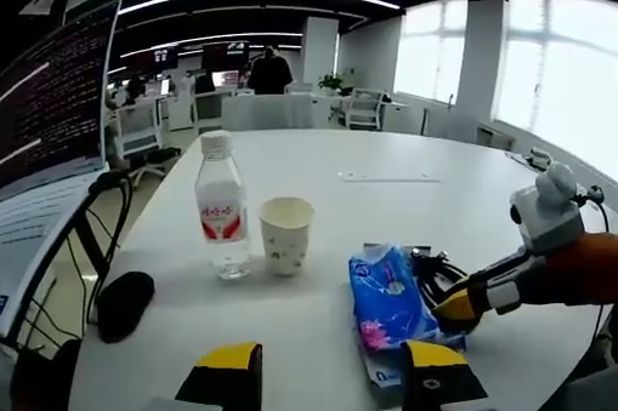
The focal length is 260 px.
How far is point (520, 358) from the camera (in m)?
0.216
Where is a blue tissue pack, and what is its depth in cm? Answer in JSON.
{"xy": [383, 308], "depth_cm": 24.8}
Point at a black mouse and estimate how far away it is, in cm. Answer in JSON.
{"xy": [124, 306], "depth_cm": 21.2}
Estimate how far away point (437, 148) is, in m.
1.030
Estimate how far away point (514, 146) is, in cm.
213.3
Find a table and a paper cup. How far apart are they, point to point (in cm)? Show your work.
Table: at (421, 193), depth ≈ 57.6 cm
Paper cup: at (285, 235), depth ≈ 27.0 cm
Difference across the image ≈ 27.9 cm
Depth difference = 57.6 − 27.0 = 30.6 cm
Total distance = √(difference across the image² + depth difference²) = √(27.9² + 30.6²) = 41.4 cm
